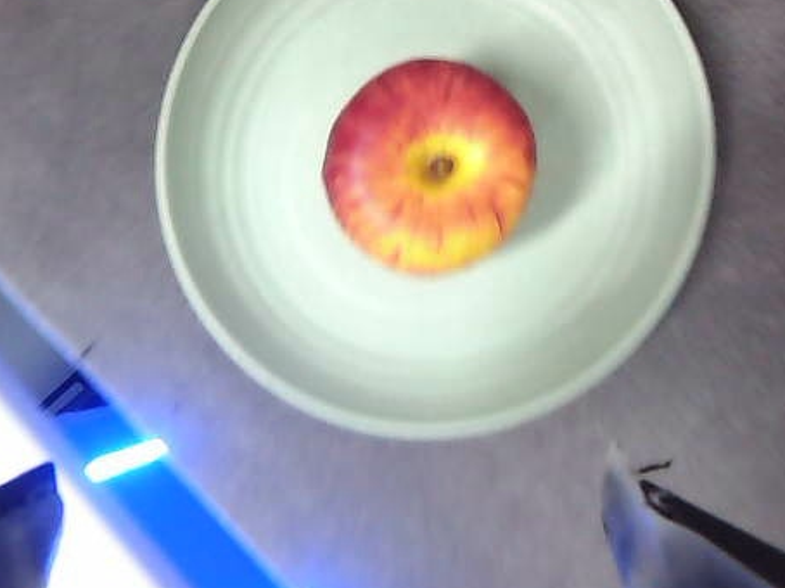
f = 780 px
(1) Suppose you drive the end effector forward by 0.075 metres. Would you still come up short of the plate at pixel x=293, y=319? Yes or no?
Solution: Yes
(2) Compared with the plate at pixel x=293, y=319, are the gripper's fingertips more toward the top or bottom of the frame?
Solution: Bottom
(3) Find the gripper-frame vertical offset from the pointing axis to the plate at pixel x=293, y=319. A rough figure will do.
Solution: Down 4 centimetres
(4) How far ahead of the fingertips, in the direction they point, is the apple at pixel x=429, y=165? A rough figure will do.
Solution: 13 centimetres
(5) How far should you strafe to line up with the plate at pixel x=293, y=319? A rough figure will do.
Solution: Left 2 centimetres
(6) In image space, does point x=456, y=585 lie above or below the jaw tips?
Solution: Below
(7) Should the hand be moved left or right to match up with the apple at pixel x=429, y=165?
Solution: Right
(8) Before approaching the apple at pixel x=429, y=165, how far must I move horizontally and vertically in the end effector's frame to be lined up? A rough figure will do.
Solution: Right 3 centimetres, then up 3 centimetres
